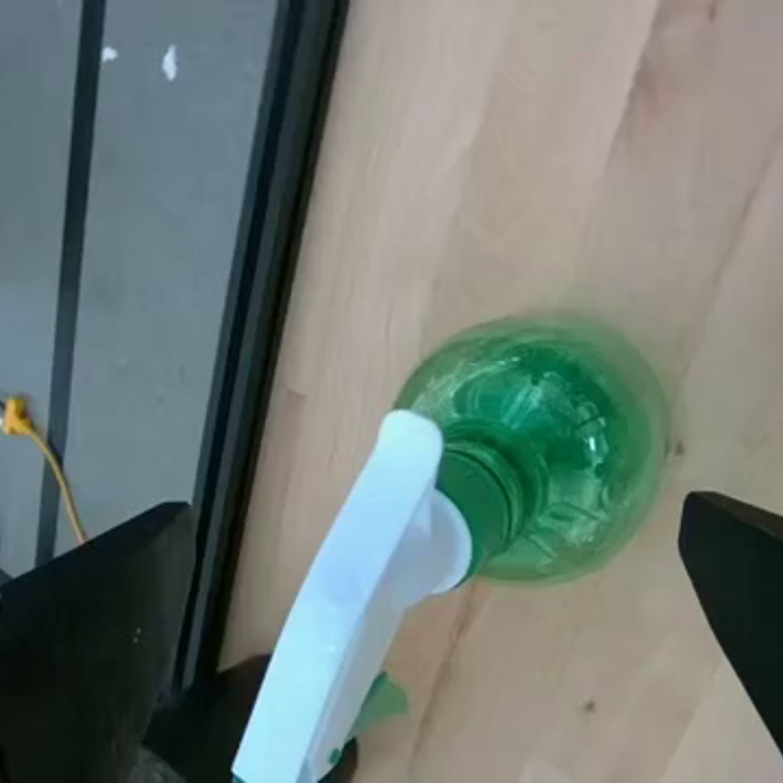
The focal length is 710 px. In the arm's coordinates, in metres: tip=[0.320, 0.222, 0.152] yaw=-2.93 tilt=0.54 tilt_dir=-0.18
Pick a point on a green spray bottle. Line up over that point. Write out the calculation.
Green spray bottle: at (540, 453)
Spot straight below the gripper: (575, 419)
Gap right in the picture ≈ -0.006 m
Gap up in the picture ≈ -0.007 m
Picture right, in the arm's axes = (cos(yaw), sin(yaw)) = (cos(-2.93), sin(-2.93)) = (-0.978, -0.210)
Picture up, in the arm's axes = (-sin(yaw), cos(yaw)) = (0.210, -0.978)
Move = gap right · picture right + gap up · picture up = -0.006 · (-0.978, -0.210) + (-0.007) · (0.210, -0.978) = (0.004, 0.008) m
New position = tip + move = (0.320, 0.222) + (0.004, 0.008) = (0.324, 0.230) m
Distance to move = √(0.004² + 0.008²) = 0.009 m
Lined up before moving (within 0.02 m)? 0.009 < 0.02, so yes
